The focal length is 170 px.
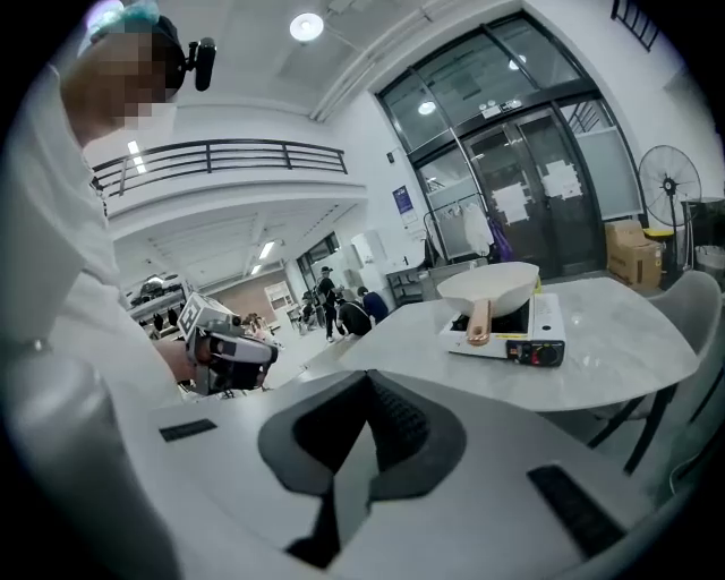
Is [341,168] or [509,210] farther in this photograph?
[341,168]

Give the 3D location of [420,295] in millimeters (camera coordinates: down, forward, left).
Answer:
(111, 3053, -996)

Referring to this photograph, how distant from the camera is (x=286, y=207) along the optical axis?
246.7cm

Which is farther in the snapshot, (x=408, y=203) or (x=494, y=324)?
(x=408, y=203)

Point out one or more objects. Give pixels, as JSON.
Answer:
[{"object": "pan", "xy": [495, 289]}, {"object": "stove", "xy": [532, 341]}]

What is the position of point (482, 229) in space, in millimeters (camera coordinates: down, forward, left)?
(-818, 2017, -1580)

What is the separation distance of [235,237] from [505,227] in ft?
16.071

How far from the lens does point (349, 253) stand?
360.4 cm

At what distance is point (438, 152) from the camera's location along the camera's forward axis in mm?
2302

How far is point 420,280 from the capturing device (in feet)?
8.629

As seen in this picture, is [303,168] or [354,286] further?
[354,286]

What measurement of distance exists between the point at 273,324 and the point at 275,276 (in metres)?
1.639

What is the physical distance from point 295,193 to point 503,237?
10.159ft

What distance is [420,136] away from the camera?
8.071ft

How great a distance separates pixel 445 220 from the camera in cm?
265.0

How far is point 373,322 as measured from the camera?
2.879 metres

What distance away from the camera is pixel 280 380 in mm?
2340

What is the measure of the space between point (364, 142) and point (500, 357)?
4000 mm
